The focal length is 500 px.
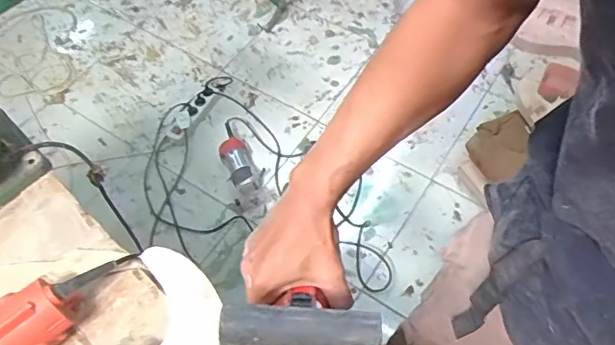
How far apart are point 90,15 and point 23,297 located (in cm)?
152.5

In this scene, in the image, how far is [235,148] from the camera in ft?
4.748

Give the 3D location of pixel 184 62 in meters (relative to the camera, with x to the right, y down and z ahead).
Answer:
(-0.411, -0.370, 1.685)

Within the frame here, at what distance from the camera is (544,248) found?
1.269 ft

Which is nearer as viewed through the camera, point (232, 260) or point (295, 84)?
point (232, 260)

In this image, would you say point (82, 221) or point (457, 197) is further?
point (457, 197)

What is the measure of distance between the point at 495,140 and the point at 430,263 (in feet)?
1.256

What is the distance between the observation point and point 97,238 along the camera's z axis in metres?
0.625

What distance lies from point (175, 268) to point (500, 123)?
1.110 meters

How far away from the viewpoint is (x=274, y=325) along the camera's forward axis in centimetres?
37.9

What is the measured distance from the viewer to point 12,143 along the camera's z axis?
2.172ft

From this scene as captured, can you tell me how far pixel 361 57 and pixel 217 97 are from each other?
49.9 centimetres

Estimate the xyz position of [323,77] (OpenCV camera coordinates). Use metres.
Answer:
(0.051, -0.311, 1.642)

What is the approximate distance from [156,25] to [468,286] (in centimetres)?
151.6

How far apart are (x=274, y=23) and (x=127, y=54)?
52.1cm

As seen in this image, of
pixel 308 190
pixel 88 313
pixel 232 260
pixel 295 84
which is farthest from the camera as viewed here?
pixel 295 84

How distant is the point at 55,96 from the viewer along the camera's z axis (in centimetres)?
159.4

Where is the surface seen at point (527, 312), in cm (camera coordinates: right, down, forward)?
(19.1, 12.1, 43.5)

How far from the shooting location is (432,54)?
16.66 inches

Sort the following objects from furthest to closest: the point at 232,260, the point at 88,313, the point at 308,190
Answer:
the point at 232,260 → the point at 88,313 → the point at 308,190

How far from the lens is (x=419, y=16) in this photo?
42.8cm

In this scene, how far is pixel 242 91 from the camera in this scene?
1614 mm

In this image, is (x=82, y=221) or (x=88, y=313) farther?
(x=82, y=221)
